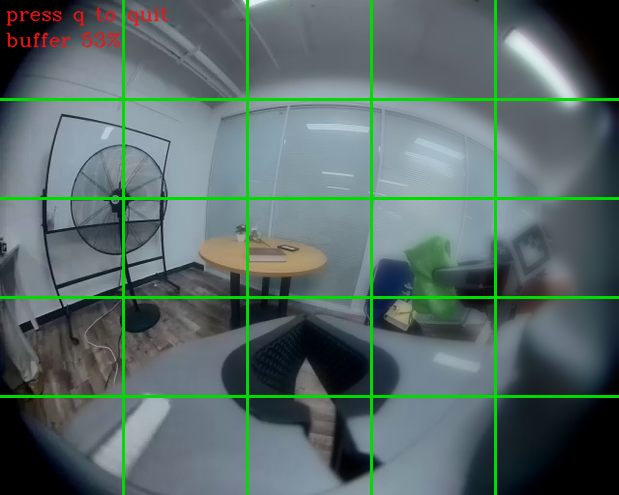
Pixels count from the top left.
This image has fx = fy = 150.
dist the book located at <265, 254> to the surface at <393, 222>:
1.29 m.
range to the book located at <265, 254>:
0.82 m.
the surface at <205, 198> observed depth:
1.78 m.
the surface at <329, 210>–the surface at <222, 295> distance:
1.55 m.
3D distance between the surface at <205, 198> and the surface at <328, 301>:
2.16 m.
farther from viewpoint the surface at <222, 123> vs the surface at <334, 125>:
The surface at <222, 123>.
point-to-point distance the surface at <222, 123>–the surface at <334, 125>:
1.64 m.
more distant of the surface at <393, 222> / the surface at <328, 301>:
The surface at <328, 301>.
